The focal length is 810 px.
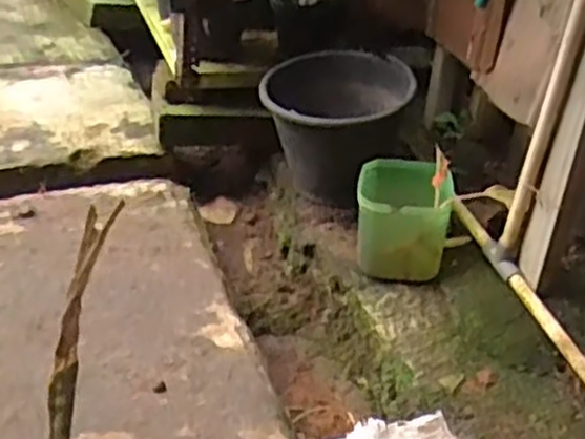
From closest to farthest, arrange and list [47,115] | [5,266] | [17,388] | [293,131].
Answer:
[17,388], [5,266], [293,131], [47,115]

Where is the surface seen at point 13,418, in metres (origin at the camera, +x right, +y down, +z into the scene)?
(-0.361, 0.258, 1.066)

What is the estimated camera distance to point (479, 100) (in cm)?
169.4

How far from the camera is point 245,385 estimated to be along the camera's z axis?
1.15 m

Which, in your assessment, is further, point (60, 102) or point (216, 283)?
point (60, 102)

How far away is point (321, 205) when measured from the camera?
5.152 ft

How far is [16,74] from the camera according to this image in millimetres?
1966

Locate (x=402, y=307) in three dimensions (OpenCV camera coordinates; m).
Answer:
(0.183, 0.145, 1.341)

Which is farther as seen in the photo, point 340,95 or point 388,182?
point 340,95

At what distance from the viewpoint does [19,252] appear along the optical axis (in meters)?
1.39

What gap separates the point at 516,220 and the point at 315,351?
44.8cm

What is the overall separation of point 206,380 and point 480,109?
2.880ft

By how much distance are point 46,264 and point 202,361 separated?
358mm

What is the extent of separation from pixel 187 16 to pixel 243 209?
0.44 m

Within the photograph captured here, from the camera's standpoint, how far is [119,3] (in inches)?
88.02

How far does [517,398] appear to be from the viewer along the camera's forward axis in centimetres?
115.7

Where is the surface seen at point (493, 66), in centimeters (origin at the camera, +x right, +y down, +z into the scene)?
(35.8, -27.3, 143.8)

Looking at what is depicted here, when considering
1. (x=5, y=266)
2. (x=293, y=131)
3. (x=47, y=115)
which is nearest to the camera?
(x=5, y=266)

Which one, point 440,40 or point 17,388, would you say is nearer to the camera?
point 17,388

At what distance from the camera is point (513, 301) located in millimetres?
1284

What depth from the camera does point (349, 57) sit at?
1.61 m

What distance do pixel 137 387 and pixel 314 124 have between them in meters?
0.59

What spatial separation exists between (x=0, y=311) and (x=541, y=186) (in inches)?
33.04
